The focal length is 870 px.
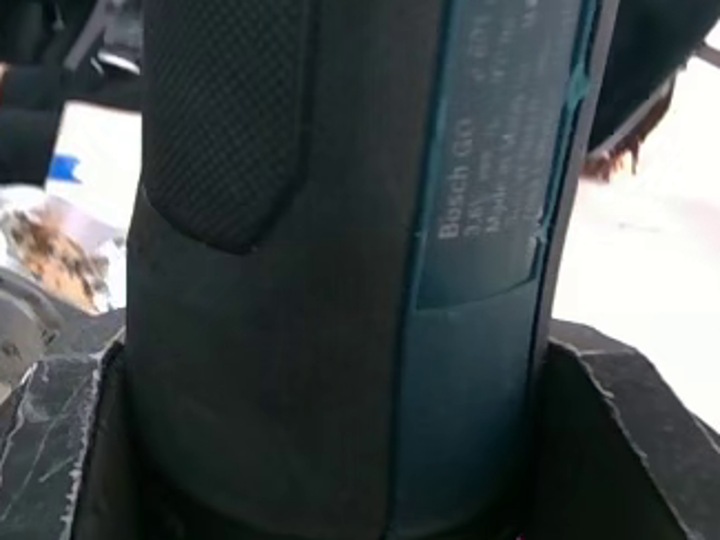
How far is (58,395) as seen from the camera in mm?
72

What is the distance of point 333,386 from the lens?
66 mm

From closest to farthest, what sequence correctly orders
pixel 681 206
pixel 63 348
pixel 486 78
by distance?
pixel 486 78
pixel 63 348
pixel 681 206

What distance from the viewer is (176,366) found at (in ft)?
0.230

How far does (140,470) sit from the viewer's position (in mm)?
79

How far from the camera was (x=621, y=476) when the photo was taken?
2.73 inches

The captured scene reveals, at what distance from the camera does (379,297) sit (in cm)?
6.3

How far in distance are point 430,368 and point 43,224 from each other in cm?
24.2

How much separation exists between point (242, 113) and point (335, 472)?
2.9 centimetres

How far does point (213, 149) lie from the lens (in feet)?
0.202

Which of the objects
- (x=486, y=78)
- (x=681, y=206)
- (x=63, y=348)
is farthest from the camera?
(x=681, y=206)

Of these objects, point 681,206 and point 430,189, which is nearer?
point 430,189

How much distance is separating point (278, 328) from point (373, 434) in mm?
11

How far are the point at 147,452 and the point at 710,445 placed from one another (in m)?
0.046

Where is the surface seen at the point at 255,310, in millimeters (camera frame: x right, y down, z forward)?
(-8, 3, 65)

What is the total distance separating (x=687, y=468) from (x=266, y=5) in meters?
0.045

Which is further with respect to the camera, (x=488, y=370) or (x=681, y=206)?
(x=681, y=206)

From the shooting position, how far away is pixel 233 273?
6.4 cm

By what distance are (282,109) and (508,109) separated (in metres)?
0.015

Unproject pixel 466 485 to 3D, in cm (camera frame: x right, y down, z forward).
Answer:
(0.9, 1.8, 7.5)

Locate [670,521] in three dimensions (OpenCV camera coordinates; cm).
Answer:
(2.1, 1.7, 6.3)

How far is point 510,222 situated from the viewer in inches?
2.55
